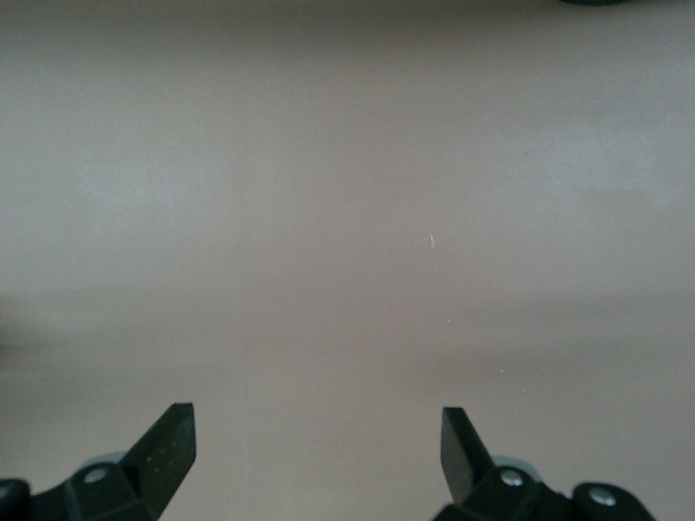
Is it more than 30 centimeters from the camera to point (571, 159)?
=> Yep.
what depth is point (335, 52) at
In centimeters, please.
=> It's roughly 53.0 centimeters from the lens.
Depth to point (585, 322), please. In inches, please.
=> Around 22.1 inches.
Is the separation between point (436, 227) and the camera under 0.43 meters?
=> Nope.
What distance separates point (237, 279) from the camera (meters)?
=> 0.556 meters or so.
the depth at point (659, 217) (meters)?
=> About 0.547 meters.
